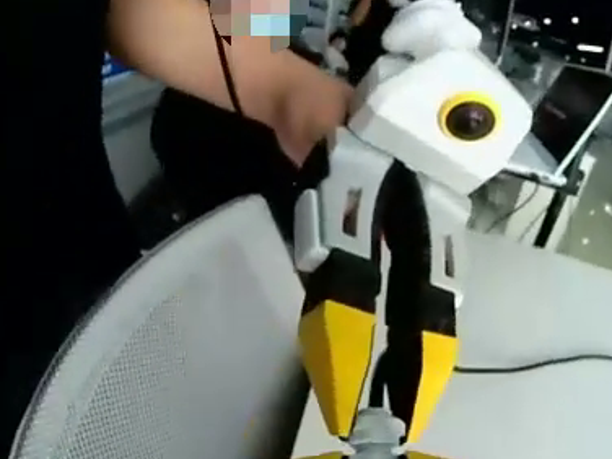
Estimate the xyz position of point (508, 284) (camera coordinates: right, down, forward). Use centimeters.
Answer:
(31.7, 7.8, 47.0)

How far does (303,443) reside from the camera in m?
0.270

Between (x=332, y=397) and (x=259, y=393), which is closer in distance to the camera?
(x=332, y=397)

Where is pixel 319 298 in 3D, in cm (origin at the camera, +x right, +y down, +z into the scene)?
(0.5, 2.5, 12.5)

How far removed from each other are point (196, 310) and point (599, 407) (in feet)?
1.582

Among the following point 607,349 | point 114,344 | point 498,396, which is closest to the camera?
point 114,344

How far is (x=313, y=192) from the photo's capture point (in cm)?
14.5

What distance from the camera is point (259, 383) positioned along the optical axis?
315 mm

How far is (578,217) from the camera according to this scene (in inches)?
93.59

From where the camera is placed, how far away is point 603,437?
0.234 metres

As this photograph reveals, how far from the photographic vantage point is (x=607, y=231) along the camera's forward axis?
7.370 feet

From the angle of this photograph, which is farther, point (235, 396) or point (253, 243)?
point (253, 243)

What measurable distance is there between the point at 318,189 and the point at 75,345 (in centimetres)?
18.6

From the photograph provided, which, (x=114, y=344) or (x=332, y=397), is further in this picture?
(x=114, y=344)

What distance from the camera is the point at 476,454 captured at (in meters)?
0.249

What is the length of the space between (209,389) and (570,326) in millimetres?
500

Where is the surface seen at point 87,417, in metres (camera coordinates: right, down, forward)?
(-0.152, 0.113, 0.169)

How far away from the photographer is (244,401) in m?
0.292

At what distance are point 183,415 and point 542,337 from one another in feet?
1.479

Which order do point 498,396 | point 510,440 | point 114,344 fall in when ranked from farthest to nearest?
point 498,396 → point 510,440 → point 114,344

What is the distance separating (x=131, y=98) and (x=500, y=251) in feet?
4.948

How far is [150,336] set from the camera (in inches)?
9.32

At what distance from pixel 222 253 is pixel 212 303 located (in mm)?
46
